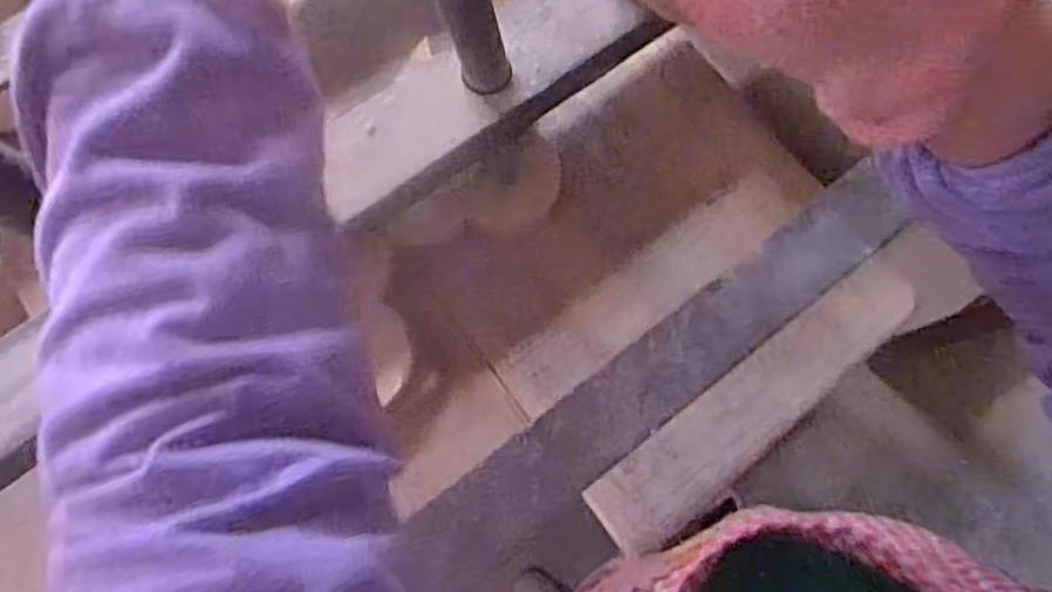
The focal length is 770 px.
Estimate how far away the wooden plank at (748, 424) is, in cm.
50.7
